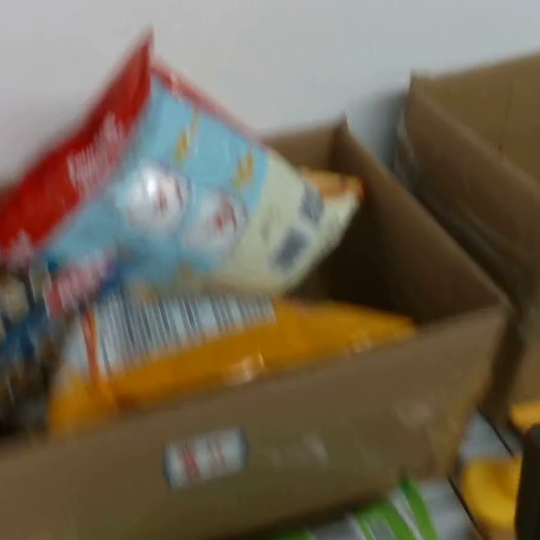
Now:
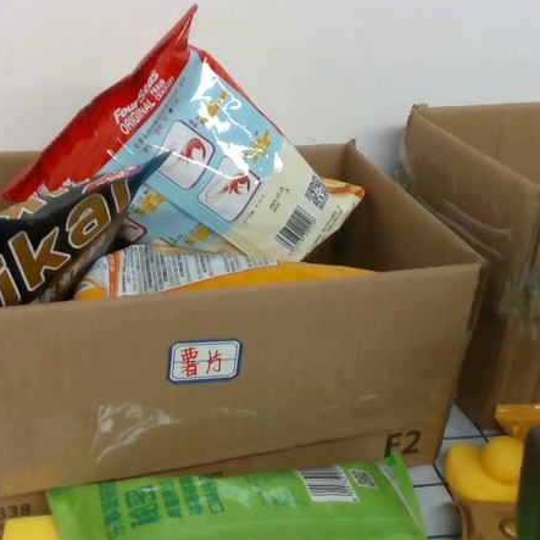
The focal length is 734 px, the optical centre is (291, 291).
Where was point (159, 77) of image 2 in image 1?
[116, 117]
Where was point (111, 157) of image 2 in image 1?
[71, 212]
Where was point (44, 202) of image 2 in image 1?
[0, 324]
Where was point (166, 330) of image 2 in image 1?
[161, 452]
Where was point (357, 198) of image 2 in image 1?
[356, 199]
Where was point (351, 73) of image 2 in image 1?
[337, 42]
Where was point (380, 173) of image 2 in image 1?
[380, 168]
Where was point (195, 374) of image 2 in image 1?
[198, 477]
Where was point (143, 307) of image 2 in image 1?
[132, 439]
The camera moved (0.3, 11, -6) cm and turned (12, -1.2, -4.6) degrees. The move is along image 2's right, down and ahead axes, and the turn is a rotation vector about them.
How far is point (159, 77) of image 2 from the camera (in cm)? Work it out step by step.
Match in image 1: (116, 117)
Lens distortion: small
Without the rotation = (116, 117) rotated by (-12, 1.2, 4.6) degrees = (145, 262)
Parallax in y = 262 - 77 = 185 px
Pixels from centre = 262 - 291 = -29 px
Depth = (focal length * move down - pixels from centre * move ahead) / parallax = (734 * 11 - (-29) * (-6)) / 185 = (8074 - 174) / 185 = 7900 / 185 = 42.7 cm
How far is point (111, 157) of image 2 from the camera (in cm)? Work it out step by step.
Match in image 1: (71, 212)
Lens distortion: small
Without the rotation = (71, 212) rotated by (-12, 1.2, 4.6) degrees = (89, 349)
Parallax in y = 349 - 157 = 192 px
Pixels from centre = 349 - 291 = 58 px
Depth = (focal length * move down - pixels from centre * move ahead) / parallax = (734 * 11 - 58 * (-6)) / 192 = (8074 - (-348)) / 192 = 8422 / 192 = 43.9 cm
